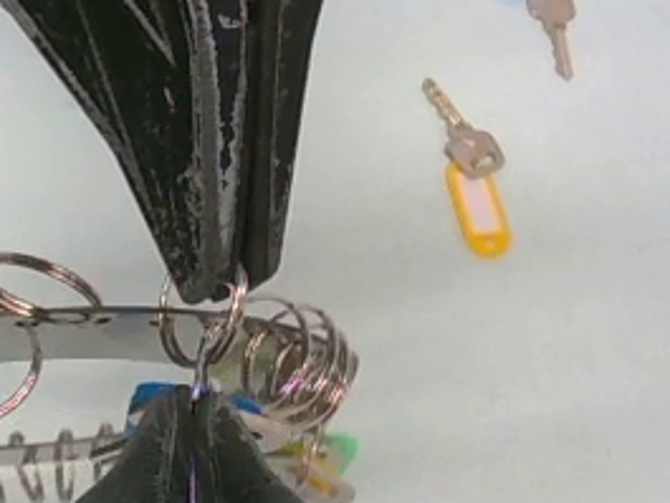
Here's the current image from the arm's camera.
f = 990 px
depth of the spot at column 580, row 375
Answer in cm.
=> 44.1 centimeters
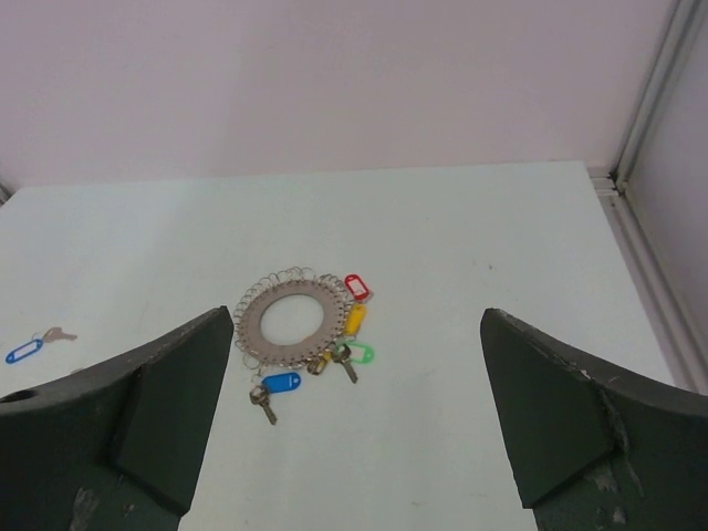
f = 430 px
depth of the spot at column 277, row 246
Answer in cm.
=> 66.5 centimeters
